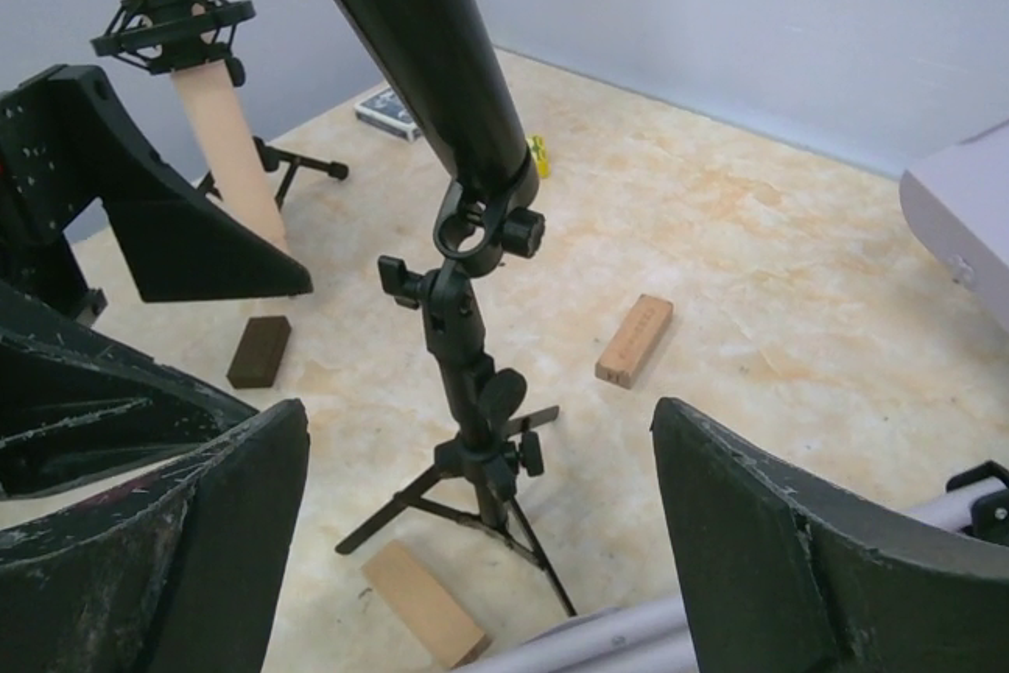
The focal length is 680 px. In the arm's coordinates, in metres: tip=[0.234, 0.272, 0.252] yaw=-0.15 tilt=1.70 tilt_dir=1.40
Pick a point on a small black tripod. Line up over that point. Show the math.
Small black tripod: pixel (481, 458)
Going straight down, the gripper lands: below the picture
Gap right in the picture ≈ -0.015 m
Gap up in the picture ≈ 0.085 m
Picture right, in the arm's axes = (cos(yaw), sin(yaw)) = (cos(-0.15), sin(-0.15)) = (0.989, -0.149)
Picture up, in the arm's axes = (-sin(yaw), cos(yaw)) = (0.149, 0.989)
Move = gap right × picture right + gap up × picture up = -0.015 × (0.989, -0.149) + 0.085 × (0.149, 0.989) = (-0.002, 0.086) m
Goal = tip + move = (0.234, 0.272) + (-0.002, 0.086) = (0.232, 0.358) m
Distance to move = √((-0.002)² + 0.086²) = 0.086 m
Lined up before the move (within 0.02 m)? 0.086 ≥ 0.02, so no
